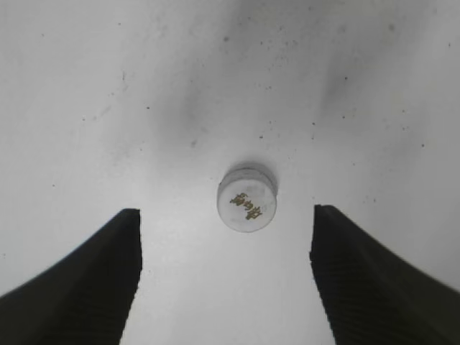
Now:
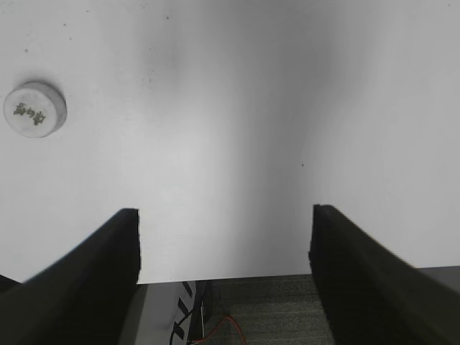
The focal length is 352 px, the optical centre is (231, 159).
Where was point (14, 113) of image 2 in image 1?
[231, 201]
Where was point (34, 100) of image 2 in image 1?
[258, 195]
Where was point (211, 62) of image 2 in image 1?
[449, 198]
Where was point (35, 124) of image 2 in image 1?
[247, 218]
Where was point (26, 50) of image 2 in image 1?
[260, 136]
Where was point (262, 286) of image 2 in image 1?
out of view
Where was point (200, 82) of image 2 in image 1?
[428, 214]
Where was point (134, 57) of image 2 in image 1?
[370, 173]
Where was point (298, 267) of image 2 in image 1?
out of view
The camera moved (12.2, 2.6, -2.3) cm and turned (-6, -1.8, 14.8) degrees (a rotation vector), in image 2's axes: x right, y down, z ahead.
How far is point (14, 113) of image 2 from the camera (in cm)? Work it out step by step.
Same point in image 1: (231, 201)
Lens distortion: small
Corrected for the turn = (231, 201) rotated by (6, 1.8, -14.8) degrees = (248, 162)
Parallax in x = 248 - 14 = 234 px
Pixels from centre = 248 - 231 = 17 px
Depth = (focal length × move right - pixels from centre × move ahead) / parallax = (352 × 12.2 - 17 × (-2.3)) / 234 = (4294.4 - (-39.1)) / 234 = 4333.5 / 234 = 18.5 cm
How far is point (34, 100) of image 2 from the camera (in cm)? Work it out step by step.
Same point in image 1: (258, 195)
Lens distortion: small
Corrected for the turn = (258, 195) rotated by (6, 1.8, -14.8) degrees = (272, 149)
Parallax in x = 272 - 34 = 238 px
Pixels from centre = 272 - 231 = 41 px
Depth = (focal length × move right - pixels from centre × move ahead) / parallax = (352 × 12.2 - 41 × (-2.3)) / 238 = (4294.4 - (-94.3)) / 238 = 4388.7 / 238 = 18.4 cm
